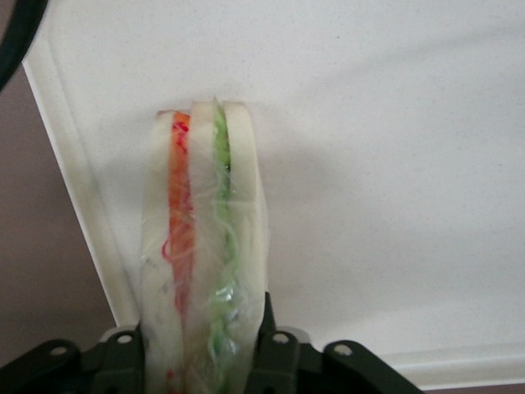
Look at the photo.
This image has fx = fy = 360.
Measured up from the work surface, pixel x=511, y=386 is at 0.0 cm.
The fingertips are 5.3 cm off the work surface.
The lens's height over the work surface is 19.1 cm.
